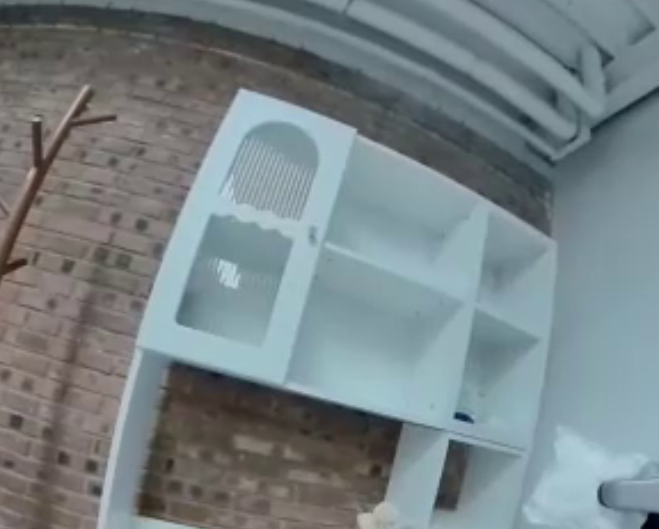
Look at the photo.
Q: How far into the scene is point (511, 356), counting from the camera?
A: 96.6 cm
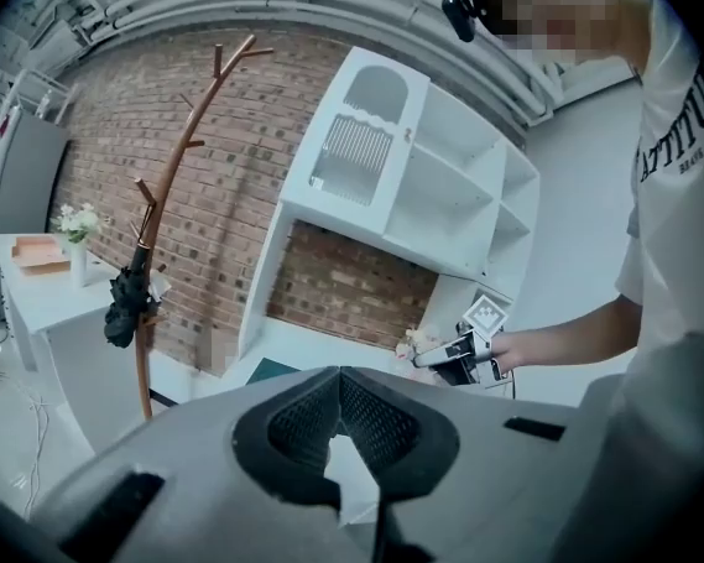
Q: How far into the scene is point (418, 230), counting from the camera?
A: 78.8 cm
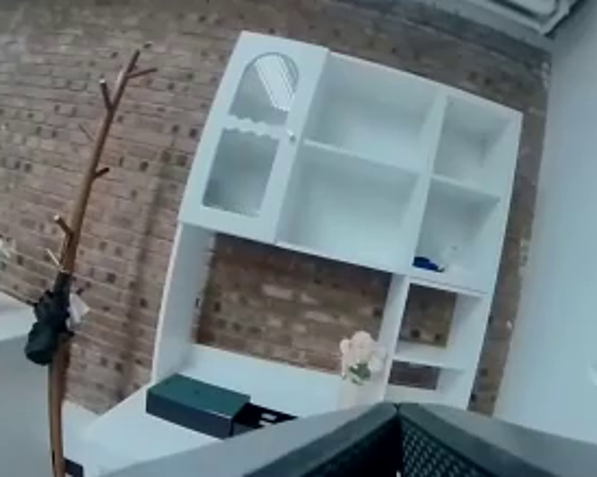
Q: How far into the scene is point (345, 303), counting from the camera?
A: 125.4 cm
